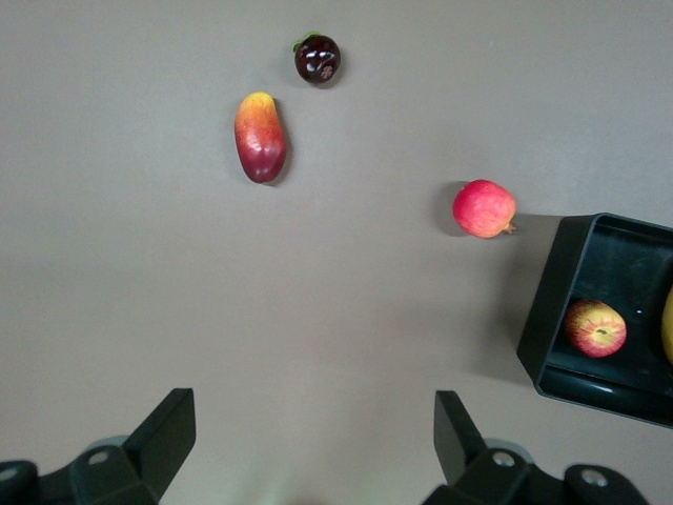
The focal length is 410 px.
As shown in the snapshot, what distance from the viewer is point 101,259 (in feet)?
2.117

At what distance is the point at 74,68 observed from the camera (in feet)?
1.967

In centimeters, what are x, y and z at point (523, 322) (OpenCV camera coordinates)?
(27.6, 9.8, 61.1)

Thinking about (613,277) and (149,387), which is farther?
(149,387)

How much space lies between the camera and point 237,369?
0.660 m

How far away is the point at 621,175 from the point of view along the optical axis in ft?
1.855

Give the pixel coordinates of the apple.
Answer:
(596, 327)

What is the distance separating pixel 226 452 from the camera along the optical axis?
0.686 meters

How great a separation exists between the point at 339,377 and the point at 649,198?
52.1cm

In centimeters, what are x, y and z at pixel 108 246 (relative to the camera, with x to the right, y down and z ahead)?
(-36.6, -1.6, 64.1)

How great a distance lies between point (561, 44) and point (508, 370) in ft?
1.542

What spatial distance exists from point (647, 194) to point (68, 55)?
2.817 ft

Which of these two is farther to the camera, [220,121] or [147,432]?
[220,121]

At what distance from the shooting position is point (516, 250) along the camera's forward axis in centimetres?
59.4

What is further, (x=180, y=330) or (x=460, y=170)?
(x=180, y=330)

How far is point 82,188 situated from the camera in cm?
62.9

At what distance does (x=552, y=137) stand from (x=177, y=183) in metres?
0.549

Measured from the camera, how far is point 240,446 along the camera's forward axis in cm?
68.2
